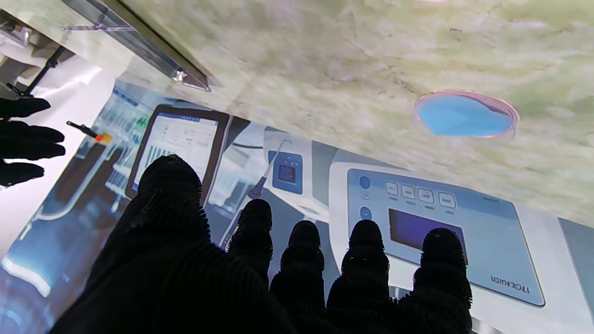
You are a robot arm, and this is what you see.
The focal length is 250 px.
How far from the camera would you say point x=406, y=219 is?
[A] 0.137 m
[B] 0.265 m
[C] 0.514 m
C
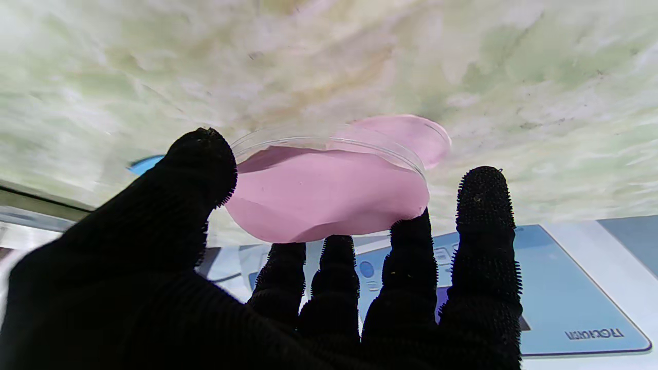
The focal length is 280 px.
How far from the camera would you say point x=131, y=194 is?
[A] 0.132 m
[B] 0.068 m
B
